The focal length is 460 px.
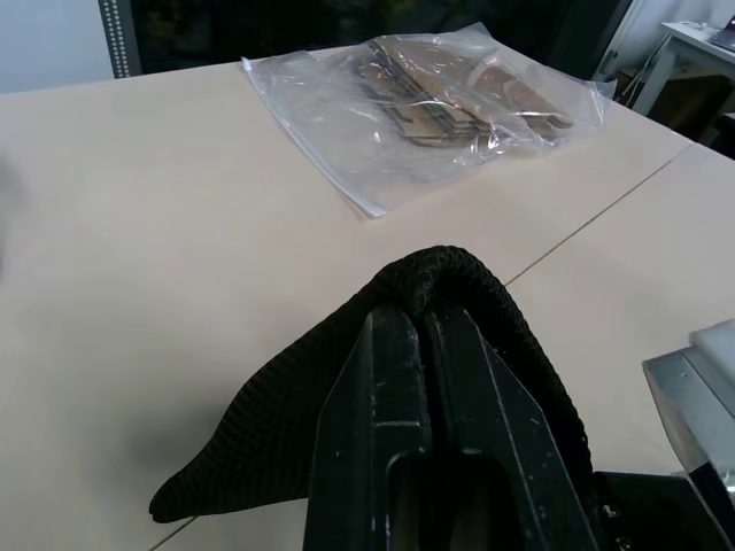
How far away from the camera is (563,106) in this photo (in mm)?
564

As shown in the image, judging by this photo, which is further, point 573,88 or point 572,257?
point 573,88

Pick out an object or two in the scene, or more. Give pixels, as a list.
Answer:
- pouch (277, 426)

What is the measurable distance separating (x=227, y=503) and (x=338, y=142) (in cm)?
33.8

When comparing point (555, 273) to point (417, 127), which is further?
point (417, 127)

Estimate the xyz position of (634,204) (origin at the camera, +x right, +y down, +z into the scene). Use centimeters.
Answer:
(25.7, -7.0, 43.7)

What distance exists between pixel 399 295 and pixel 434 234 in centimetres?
27.1

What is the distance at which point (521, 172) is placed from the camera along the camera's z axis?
0.437 metres

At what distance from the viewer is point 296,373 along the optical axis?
10.7 cm

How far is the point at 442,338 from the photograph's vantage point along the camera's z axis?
0.073 m

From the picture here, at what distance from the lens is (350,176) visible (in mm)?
380

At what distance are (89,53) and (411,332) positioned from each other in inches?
26.78

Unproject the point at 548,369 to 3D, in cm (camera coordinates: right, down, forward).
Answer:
(4.3, 2.2, 10.8)

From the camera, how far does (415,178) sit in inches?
15.57

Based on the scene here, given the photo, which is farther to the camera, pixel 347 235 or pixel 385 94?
pixel 385 94

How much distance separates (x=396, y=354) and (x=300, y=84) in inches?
18.10

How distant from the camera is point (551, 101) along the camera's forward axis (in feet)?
1.851

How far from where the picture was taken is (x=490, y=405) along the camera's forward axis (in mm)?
62
